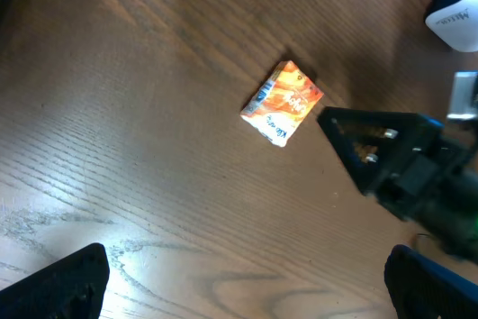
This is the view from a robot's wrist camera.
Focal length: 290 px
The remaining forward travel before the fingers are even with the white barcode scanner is 283 mm.
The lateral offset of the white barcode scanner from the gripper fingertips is 255 mm right.
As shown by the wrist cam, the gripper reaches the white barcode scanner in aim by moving up.
